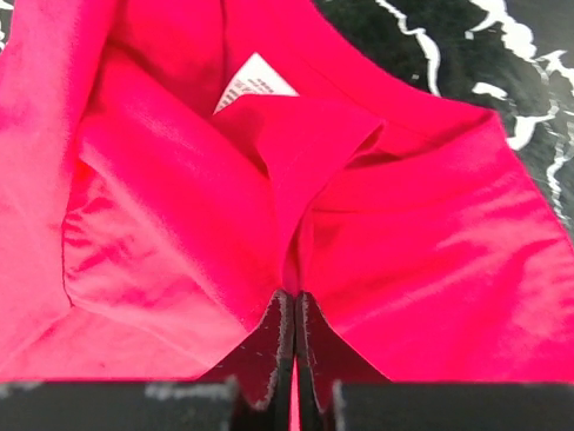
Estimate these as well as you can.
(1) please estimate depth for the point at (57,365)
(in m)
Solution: 0.270m
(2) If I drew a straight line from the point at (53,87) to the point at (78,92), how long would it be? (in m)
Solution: 0.011m
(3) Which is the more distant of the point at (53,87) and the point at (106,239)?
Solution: the point at (106,239)
